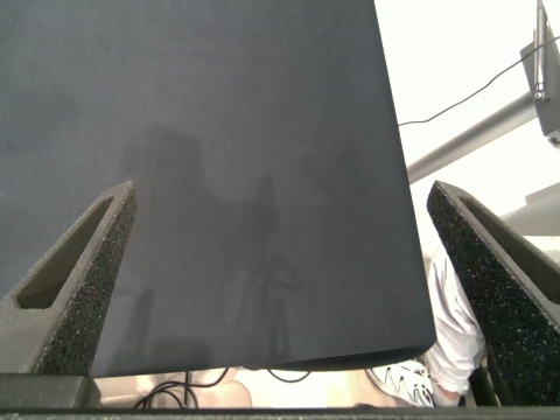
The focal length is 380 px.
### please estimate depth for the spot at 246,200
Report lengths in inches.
~12.8 in.

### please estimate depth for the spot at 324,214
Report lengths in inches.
~13.6 in.

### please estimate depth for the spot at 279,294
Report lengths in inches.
~12.3 in.

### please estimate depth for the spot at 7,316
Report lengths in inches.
~2.7 in.

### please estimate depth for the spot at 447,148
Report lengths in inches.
~36.8 in.

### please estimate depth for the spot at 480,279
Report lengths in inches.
~4.0 in.

